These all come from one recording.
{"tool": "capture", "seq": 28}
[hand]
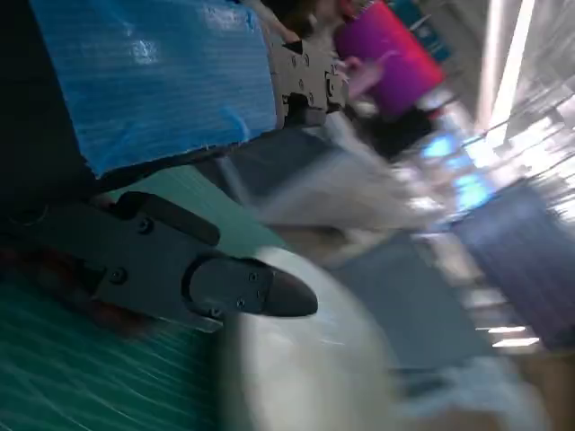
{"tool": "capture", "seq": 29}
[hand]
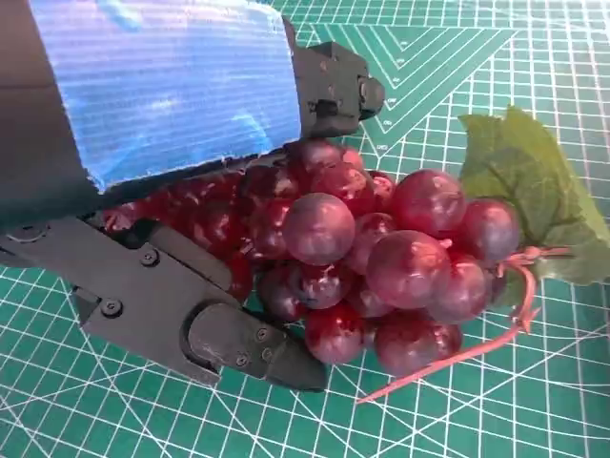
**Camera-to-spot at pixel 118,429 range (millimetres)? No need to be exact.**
127 mm

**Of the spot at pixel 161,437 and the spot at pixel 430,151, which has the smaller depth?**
The spot at pixel 161,437

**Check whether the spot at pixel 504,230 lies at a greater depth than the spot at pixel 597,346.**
No

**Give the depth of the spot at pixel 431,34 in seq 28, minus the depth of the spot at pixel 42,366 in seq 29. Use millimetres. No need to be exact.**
4117 mm

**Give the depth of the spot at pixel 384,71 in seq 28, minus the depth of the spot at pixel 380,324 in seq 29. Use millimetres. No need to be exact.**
1789 mm

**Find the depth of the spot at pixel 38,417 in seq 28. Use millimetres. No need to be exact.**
174 mm

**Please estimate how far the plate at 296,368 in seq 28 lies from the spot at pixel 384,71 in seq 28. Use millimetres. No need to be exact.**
1872 mm

